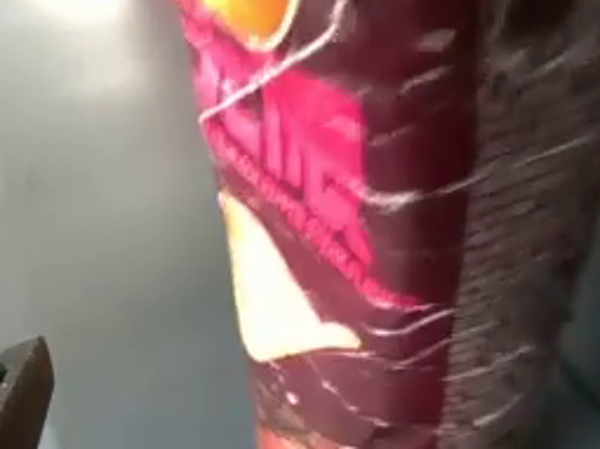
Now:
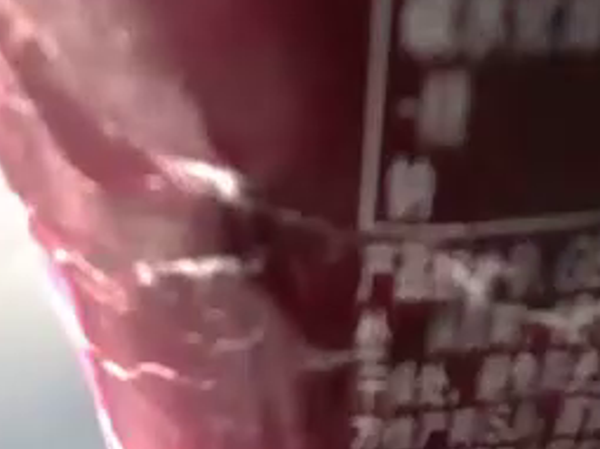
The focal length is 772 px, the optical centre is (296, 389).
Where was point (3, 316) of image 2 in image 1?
[62, 249]
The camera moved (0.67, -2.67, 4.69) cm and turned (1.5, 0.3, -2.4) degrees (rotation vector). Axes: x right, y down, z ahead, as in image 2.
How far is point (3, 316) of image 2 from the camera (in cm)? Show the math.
Match in image 1: (62, 249)
Lens distortion: small
Without the rotation = (62, 249) rotated by (-1.5, -0.3, 2.4) degrees = (64, 260)
Shift in x = 64 - 3 = 61 px
Pixels from centre = 64 - 296 = -232 px
Depth = (focal length · move right - pixels from centre · move ahead) / shift = (772 · 0.67 - (-232) · 4.69) / 61 = (517.24 - (-1088.08)) / 61 = 1605.32 / 61 = 26.3 cm
